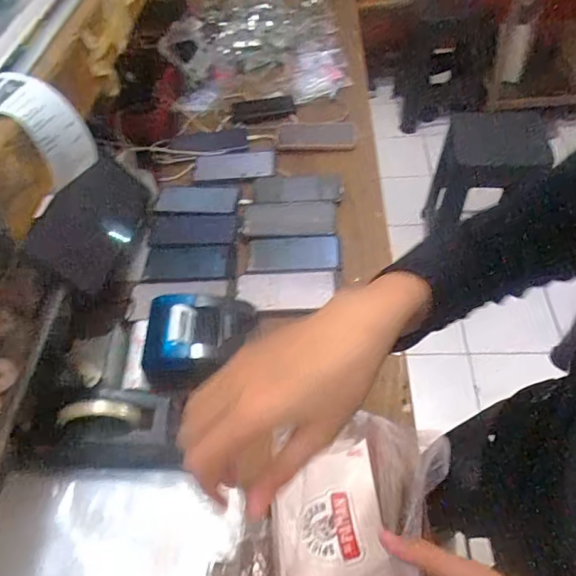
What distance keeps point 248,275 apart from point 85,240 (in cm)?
30.3

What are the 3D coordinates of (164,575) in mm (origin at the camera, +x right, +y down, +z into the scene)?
(-141, 326, 529)

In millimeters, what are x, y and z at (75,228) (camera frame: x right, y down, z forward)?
(-378, -107, 828)

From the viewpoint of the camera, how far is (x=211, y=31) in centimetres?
153.0

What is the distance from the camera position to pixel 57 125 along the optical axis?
0.45 metres

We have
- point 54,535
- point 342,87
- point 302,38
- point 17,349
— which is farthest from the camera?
point 302,38

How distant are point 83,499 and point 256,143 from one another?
0.79 meters

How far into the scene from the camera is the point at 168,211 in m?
0.93

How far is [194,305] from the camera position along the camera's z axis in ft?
2.26

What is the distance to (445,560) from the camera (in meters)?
0.28

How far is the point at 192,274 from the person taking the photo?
823 millimetres

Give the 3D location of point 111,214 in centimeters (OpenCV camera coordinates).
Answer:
(-32.9, -13.6, 86.9)

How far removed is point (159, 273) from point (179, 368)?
25.3 centimetres

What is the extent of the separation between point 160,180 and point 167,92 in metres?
0.27

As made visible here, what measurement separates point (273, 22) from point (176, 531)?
1.52m

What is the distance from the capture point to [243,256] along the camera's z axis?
836 millimetres

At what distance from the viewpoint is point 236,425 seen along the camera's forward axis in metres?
0.25

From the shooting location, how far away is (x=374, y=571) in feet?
1.51

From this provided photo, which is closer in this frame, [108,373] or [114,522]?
[114,522]

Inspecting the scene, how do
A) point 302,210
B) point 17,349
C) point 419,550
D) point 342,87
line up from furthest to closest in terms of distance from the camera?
point 342,87
point 302,210
point 17,349
point 419,550

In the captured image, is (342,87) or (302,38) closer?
(342,87)

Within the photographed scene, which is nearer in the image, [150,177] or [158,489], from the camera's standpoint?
[158,489]

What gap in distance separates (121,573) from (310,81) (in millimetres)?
1168
